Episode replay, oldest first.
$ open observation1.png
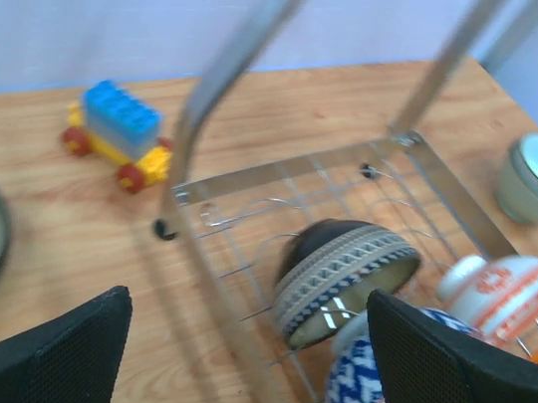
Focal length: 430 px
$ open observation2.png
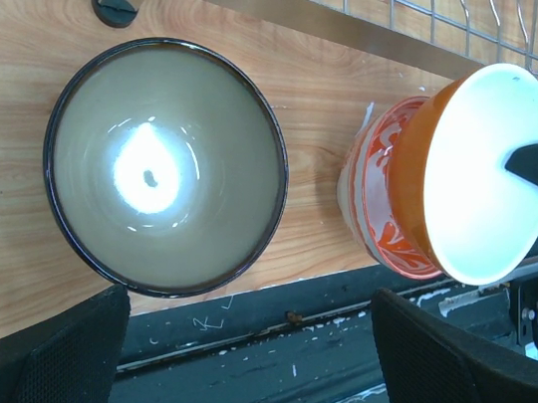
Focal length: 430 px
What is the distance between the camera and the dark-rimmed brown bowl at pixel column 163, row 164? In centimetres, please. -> 23.6 cm.
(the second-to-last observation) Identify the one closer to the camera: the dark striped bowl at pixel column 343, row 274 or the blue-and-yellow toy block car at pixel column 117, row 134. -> The dark striped bowl.
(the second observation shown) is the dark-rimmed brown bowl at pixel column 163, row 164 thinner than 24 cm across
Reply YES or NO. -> YES.
